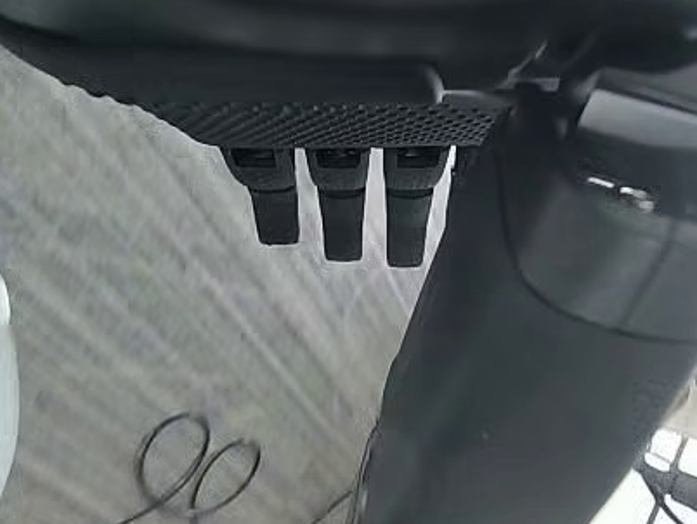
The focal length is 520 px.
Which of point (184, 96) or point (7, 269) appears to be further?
point (7, 269)

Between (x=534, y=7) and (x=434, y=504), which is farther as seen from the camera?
(x=434, y=504)

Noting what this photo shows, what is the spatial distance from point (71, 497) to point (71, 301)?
0.23m

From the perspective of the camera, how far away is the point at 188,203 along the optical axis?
0.63 m

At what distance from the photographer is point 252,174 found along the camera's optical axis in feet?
0.49

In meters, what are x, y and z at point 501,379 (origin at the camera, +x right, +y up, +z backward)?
(0.018, -0.014, -0.061)

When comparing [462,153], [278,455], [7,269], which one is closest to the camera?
[462,153]

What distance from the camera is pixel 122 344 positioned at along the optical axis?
0.62 metres

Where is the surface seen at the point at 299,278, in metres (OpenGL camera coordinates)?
(-0.072, -0.025, -0.778)

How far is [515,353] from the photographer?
0.194 feet

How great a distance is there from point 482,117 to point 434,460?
53 millimetres

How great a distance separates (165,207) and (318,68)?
0.59 metres

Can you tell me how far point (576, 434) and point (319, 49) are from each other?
0.174 feet

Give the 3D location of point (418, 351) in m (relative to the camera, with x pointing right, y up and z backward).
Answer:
(0.009, -0.012, -0.069)

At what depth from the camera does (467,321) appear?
0.06 meters

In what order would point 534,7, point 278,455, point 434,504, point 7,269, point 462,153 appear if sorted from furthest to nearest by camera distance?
1. point 278,455
2. point 7,269
3. point 462,153
4. point 434,504
5. point 534,7

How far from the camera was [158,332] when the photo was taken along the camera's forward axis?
64.5 centimetres

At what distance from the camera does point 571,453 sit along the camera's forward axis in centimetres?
6.2

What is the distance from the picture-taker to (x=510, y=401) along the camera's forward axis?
0.06 metres

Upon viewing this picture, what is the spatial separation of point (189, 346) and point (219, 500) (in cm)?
24.4

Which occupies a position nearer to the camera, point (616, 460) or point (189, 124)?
point (616, 460)

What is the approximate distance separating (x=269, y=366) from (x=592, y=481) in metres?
0.73

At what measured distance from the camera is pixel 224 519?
76.8cm
